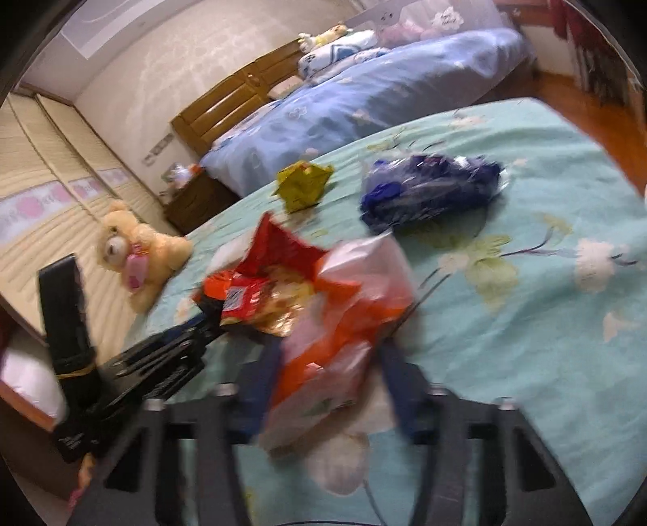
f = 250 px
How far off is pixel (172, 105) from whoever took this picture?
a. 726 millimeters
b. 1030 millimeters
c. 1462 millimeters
c
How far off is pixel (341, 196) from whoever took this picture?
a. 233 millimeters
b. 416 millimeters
a
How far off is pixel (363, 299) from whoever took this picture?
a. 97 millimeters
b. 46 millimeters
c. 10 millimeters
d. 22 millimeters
a
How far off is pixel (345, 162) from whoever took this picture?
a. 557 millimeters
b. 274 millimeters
b
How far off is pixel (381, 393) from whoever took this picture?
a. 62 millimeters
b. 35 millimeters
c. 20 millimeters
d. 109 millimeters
d
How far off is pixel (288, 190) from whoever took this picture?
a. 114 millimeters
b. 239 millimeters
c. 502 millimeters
b
